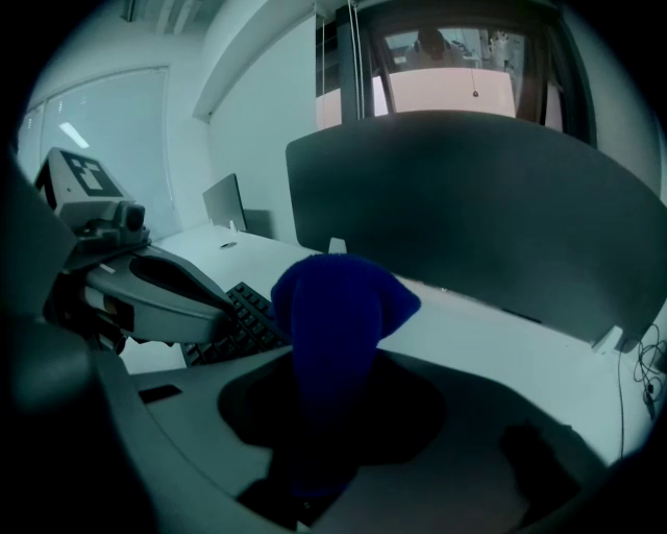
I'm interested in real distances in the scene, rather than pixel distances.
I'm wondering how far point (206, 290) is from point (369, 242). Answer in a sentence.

The distance is about 0.229 m.

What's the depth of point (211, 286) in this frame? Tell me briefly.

About 0.106 m.

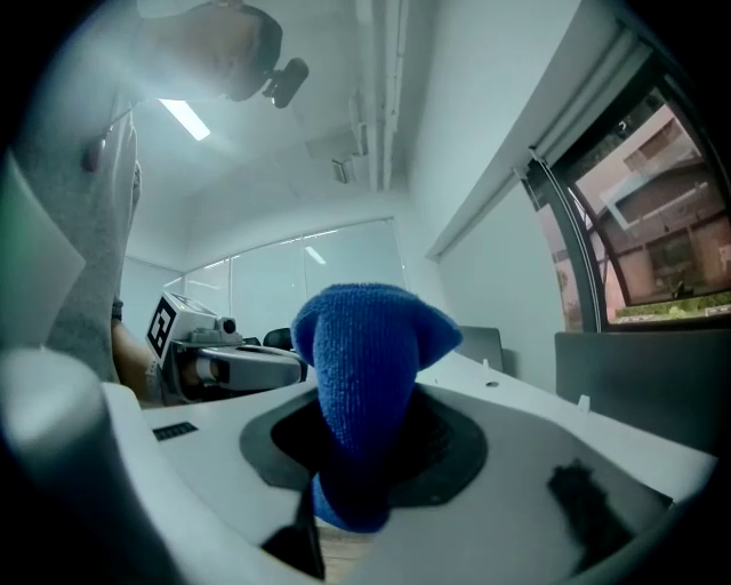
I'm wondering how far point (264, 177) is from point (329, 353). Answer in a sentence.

The distance is about 3.077 m.

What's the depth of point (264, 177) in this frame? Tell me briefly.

About 2.069 m.

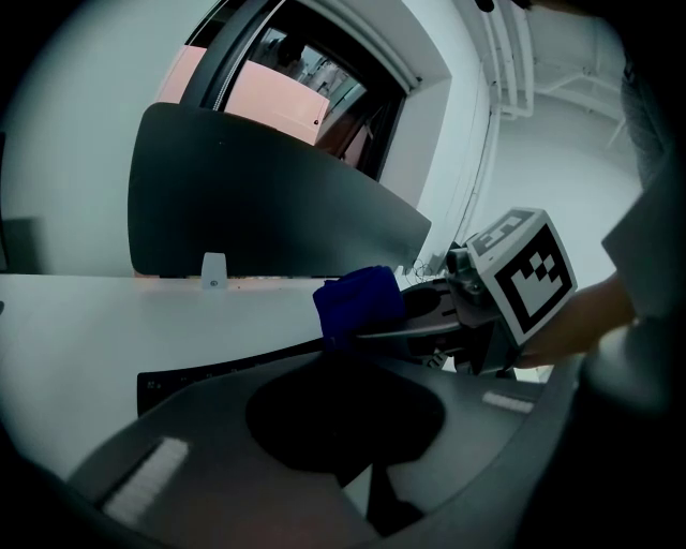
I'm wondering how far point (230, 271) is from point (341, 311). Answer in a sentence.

The distance is about 0.205 m.

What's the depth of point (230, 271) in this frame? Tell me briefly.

About 0.235 m.

